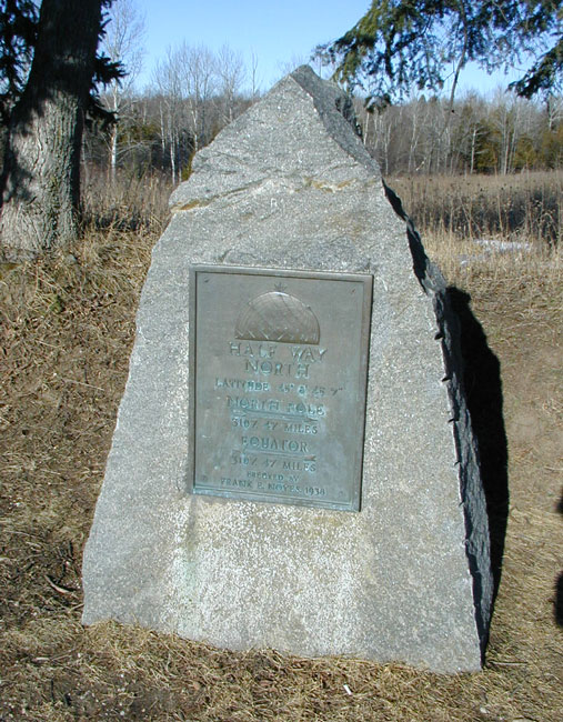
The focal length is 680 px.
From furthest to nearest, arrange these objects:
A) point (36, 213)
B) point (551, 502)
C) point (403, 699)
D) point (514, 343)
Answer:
point (36, 213)
point (514, 343)
point (551, 502)
point (403, 699)

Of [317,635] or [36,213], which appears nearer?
[317,635]

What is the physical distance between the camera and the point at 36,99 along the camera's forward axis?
18.9ft

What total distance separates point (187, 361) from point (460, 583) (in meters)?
1.26

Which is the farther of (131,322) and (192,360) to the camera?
(131,322)

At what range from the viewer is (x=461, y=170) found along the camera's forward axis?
22.0 meters

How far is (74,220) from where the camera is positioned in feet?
19.7

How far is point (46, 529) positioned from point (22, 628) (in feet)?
2.69

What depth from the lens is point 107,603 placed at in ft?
8.74

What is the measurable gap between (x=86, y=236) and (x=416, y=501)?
4.53 meters

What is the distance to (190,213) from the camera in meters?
2.37

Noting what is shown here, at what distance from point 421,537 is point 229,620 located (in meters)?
0.81

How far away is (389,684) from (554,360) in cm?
304

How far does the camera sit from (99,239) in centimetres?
600

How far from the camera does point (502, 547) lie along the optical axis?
341 centimetres

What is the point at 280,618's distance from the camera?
100 inches

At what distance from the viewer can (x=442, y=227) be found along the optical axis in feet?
22.2

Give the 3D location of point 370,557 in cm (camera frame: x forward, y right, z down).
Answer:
(245, 32, 71)

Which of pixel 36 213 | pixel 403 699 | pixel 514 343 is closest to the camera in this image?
pixel 403 699

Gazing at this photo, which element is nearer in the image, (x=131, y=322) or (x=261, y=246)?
(x=261, y=246)

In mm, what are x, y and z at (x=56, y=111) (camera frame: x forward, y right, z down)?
(5793, -1931, -2136)

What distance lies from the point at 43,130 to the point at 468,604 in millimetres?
5198

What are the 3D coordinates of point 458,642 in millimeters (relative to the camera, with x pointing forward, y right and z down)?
(2426, 633, 1010)
